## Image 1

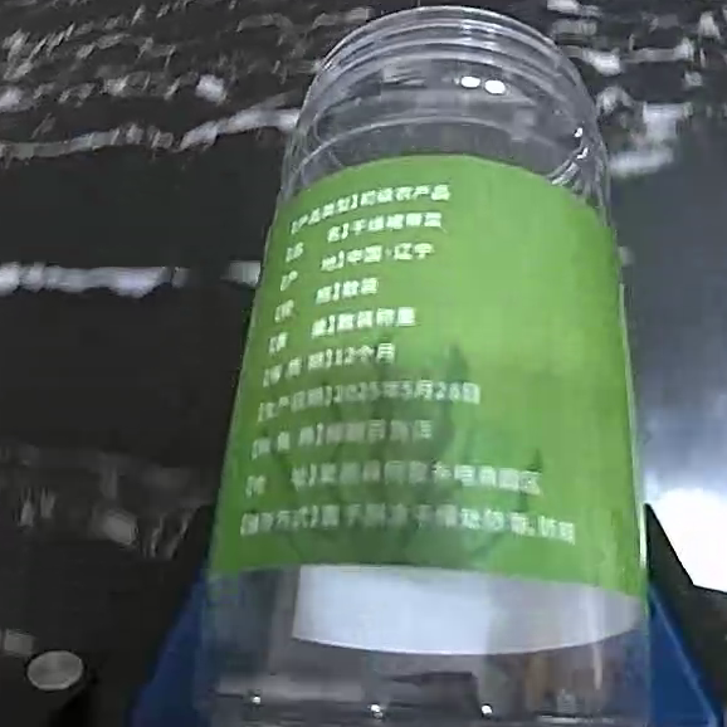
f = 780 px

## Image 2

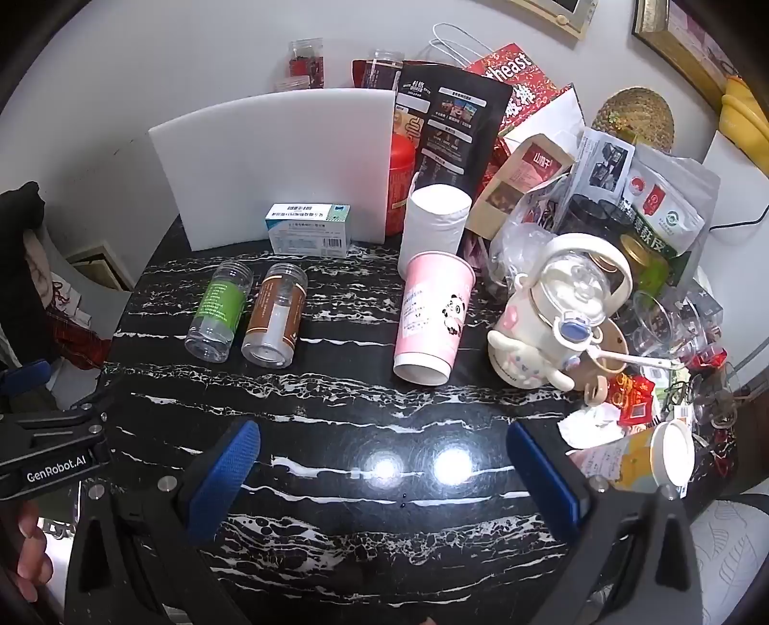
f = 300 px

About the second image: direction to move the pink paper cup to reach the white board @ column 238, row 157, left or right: left
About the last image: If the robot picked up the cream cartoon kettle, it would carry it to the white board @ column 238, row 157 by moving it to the left in the frame.
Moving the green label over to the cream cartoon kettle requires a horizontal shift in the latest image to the right.
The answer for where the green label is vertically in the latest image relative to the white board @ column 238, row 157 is down.
